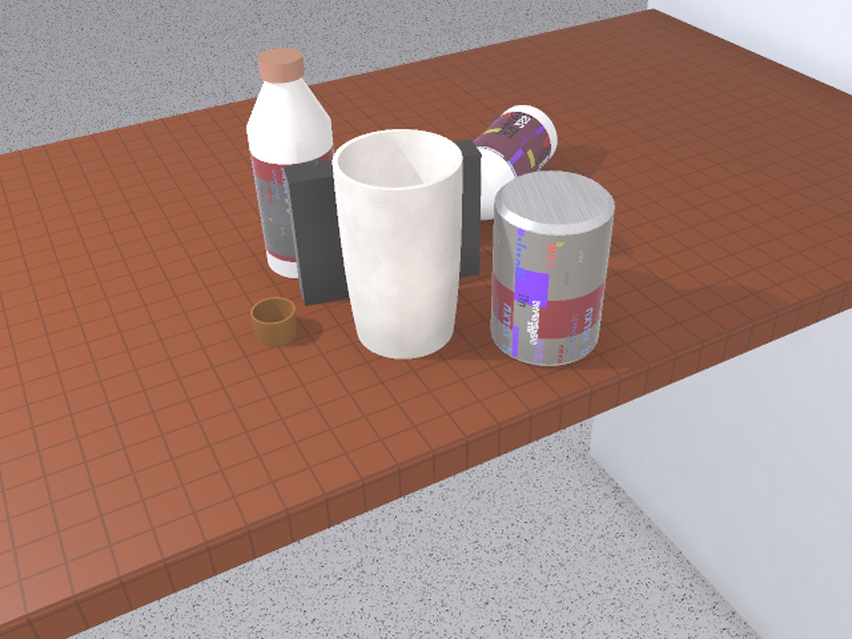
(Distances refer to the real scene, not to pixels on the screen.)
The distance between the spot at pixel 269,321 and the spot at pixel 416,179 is 15 centimeters.
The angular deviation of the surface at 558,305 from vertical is 0 deg.
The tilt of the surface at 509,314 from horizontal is 90 deg.
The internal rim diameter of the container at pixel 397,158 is 7 centimeters.
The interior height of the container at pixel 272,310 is 2 centimeters.
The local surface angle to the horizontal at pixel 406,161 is 90 deg.
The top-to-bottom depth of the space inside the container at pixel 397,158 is 13 centimeters.
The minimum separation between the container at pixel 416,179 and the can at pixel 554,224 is 2 centimeters.
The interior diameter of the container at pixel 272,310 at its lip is 3 centimeters.
